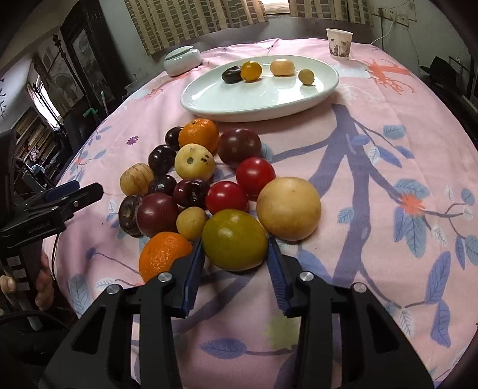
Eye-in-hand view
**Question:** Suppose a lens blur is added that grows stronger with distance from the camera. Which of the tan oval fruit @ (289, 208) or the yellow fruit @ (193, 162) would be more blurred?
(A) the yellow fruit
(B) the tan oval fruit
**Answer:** A

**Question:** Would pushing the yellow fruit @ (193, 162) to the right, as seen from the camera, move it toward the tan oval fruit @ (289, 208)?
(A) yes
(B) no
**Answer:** A

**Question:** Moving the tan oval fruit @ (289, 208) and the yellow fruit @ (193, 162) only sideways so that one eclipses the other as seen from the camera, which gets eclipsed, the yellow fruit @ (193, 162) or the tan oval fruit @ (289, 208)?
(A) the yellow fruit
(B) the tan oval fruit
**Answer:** A

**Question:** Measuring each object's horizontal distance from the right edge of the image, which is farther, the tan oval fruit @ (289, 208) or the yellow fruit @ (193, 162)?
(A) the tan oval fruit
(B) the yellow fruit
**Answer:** B

